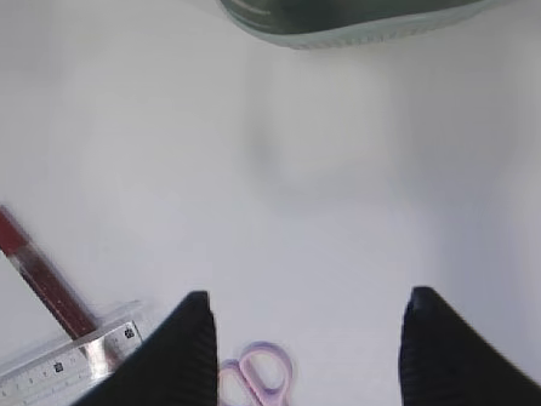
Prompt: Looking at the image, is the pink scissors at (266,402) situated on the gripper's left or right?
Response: left

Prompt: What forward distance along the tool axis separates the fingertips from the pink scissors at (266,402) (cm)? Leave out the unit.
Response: 17.2

